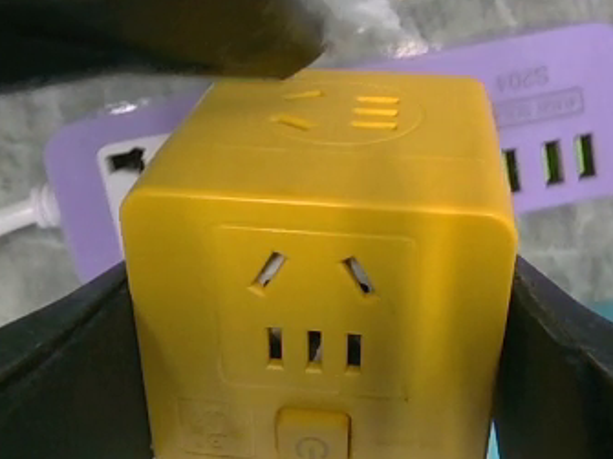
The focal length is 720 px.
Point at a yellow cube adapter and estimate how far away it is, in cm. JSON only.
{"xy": [321, 234], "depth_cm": 10.4}
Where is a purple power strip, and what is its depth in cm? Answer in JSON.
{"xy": [560, 83], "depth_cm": 19.4}
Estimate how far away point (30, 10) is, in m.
0.078
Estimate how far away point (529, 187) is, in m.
0.199
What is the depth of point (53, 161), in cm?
18.8
